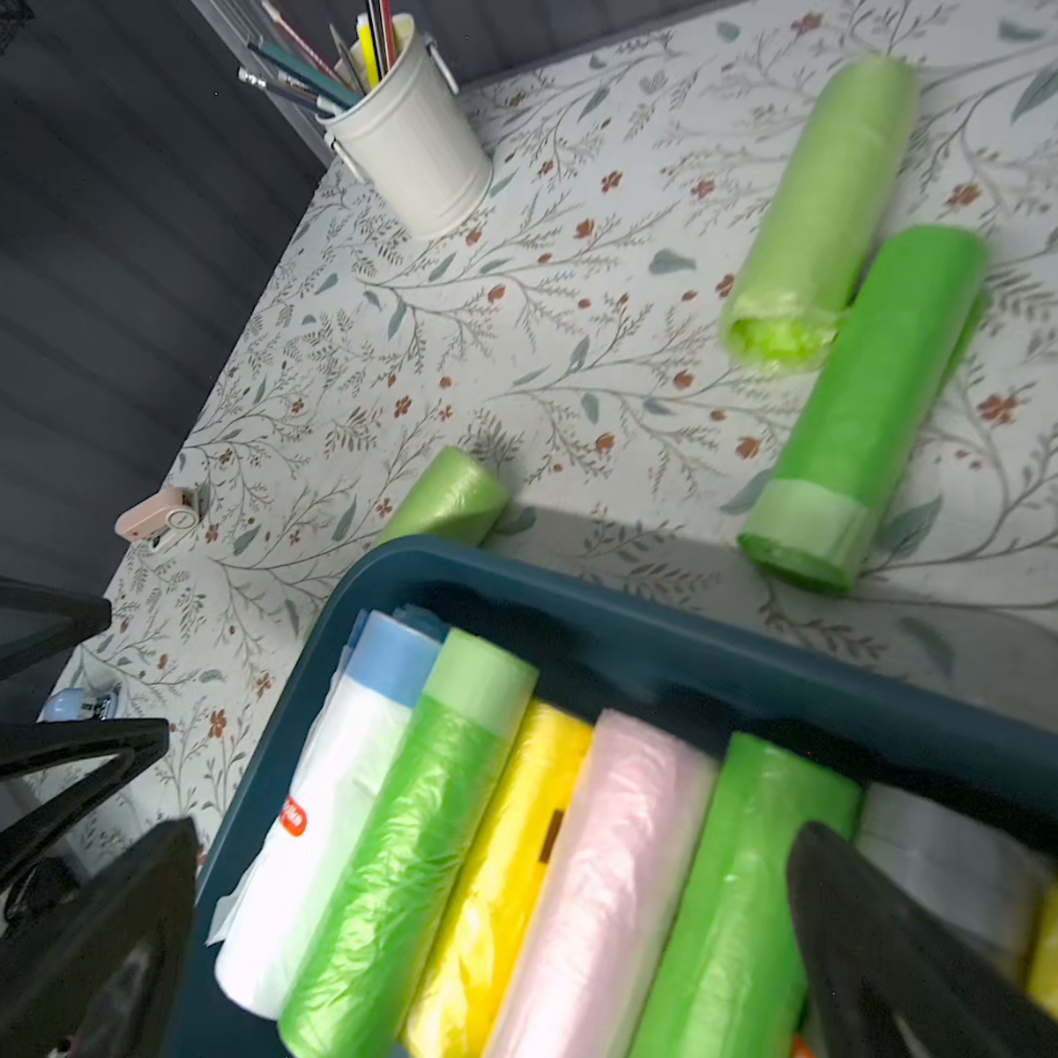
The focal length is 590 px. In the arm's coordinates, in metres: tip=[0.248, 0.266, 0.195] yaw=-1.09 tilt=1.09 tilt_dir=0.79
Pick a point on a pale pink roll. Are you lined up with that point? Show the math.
Pale pink roll: at (643, 787)
Going straight down, the gripper lands at: (706, 882)
Gap right in the picture ≈ -0.015 m
Gap up in the picture ≈ 0.027 m
Picture right, in the arm's axes = (cos(yaw), sin(yaw)) = (cos(-1.09), sin(-1.09)) = (0.462, -0.887)
Picture up, in the arm's axes = (-sin(yaw), cos(yaw)) = (0.887, 0.462)
Move = gap right × picture right + gap up × picture up = -0.015 × (0.462, -0.887) + 0.027 × (0.887, 0.462) = (0.017, 0.026) m
Target = tip + move = (0.248, 0.266) + (0.017, 0.026) = (0.265, 0.292) m
Length of the move = √(0.017² + 0.026²) = 0.031 m
Lined up (within 0.02 m)? 0.031 ≥ 0.02, so no
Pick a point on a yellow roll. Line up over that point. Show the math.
Yellow roll: at (473, 957)
Going straight down, the gripper lands at: (706, 882)
Gap right in the picture ≈ -0.089 m
Gap up in the picture ≈ -0.022 m
Picture right, in the arm's axes = (cos(yaw), sin(yaw)) = (cos(-1.09), sin(-1.09)) = (0.462, -0.887)
Picture up, in the arm's axes = (-sin(yaw), cos(yaw)) = (0.887, 0.462)
Move = gap right × picture right + gap up × picture up = -0.089 × (0.462, -0.887) + (-0.022) × (0.887, 0.462) = (-0.061, 0.069) m
Target = tip + move = (0.248, 0.266) + (-0.061, 0.069) = (0.187, 0.335) m
Length of the move = √((-0.061)² + 0.069²) = 0.092 m
Lined up before moving (within 0.02 m)? 0.092 ≥ 0.02, so no
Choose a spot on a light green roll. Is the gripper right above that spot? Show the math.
Light green roll: at (808, 255)
Going straight down, the gripper lands at: (706, 882)
Gap right in the picture ≈ 0.087 m
Gap up in the picture ≈ 0.227 m
Picture right, in the arm's axes = (cos(yaw), sin(yaw)) = (cos(-1.09), sin(-1.09)) = (0.462, -0.887)
Picture up, in the arm's axes = (-sin(yaw), cos(yaw)) = (0.887, 0.462)
Move = gap right × picture right + gap up × picture up = 0.087 × (0.462, -0.887) + 0.227 × (0.887, 0.462) = (0.242, 0.028) m
Target = tip + move = (0.248, 0.266) + (0.242, 0.028) = (0.490, 0.294) m
Length of the move = √(0.242² + 0.028²) = 0.244 m
Lined up (within 0.02 m)? 0.244 ≥ 0.02, so no
